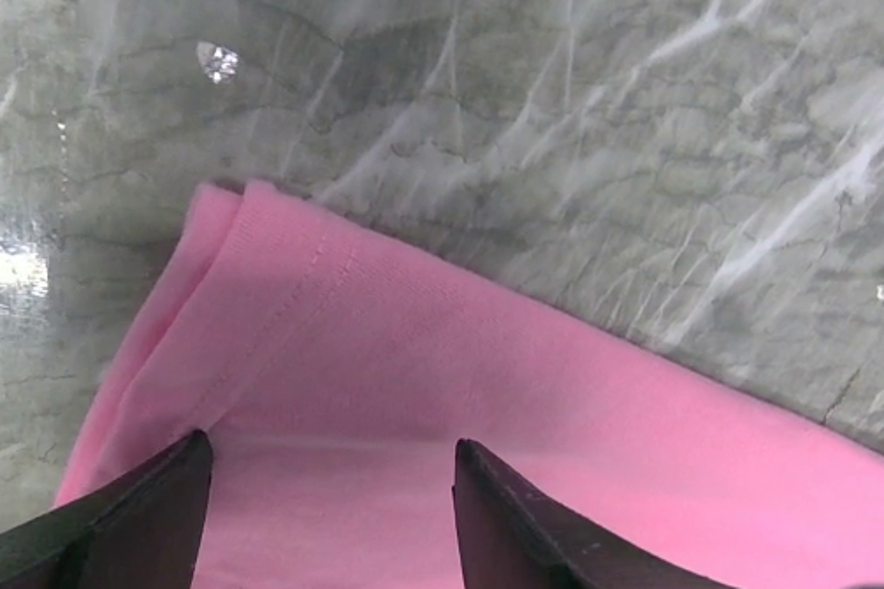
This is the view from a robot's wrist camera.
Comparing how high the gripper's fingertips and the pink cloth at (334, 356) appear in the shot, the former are lower.
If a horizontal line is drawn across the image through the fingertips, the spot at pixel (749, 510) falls below it.
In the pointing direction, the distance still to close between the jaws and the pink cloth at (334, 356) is 1.5 centimeters.
